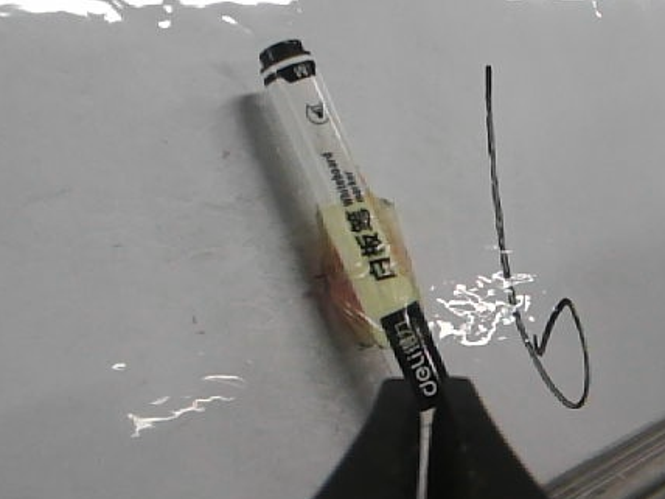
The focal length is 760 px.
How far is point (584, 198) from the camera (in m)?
0.283
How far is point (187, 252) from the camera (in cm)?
19.4
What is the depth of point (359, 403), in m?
0.212
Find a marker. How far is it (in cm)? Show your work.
Location: (364, 240)
Endpoints: (329, 235), (383, 212)
Size in the image = sqrt((383 - 329)^2 + (235 - 212)^2) = 59 px
Real size ≈ 1.6 cm
Distance from the camera = focal length * real size / size in the image = 760 * 1.6 / 59 = 20.6 cm
